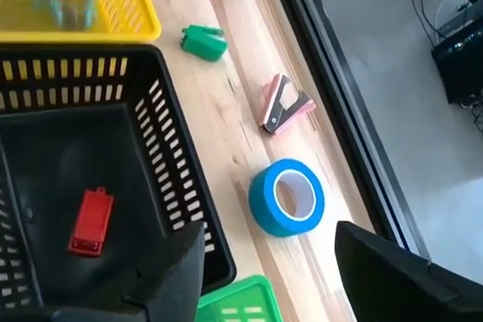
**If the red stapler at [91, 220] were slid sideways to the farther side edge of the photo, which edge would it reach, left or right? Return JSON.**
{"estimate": "right"}

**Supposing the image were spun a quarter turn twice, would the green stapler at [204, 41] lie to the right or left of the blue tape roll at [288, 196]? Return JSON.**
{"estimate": "right"}

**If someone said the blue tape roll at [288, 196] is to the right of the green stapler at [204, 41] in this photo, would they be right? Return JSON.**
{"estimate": "yes"}

